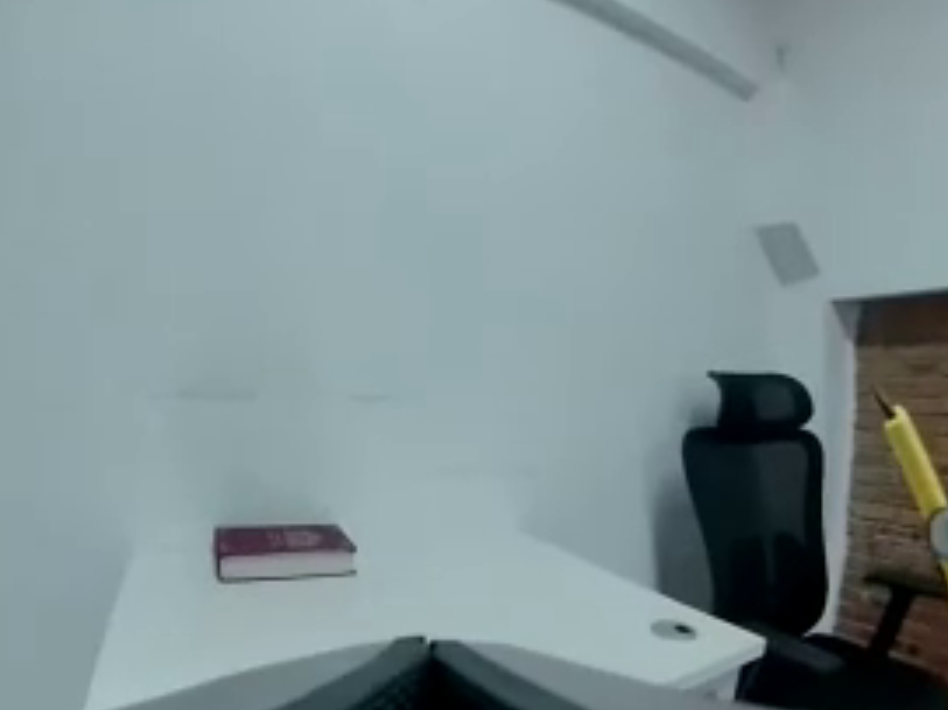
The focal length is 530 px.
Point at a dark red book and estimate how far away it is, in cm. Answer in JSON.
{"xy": [285, 550], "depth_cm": 82.6}
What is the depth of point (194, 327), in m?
0.90
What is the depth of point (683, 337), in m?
1.40
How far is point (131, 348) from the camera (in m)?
0.85
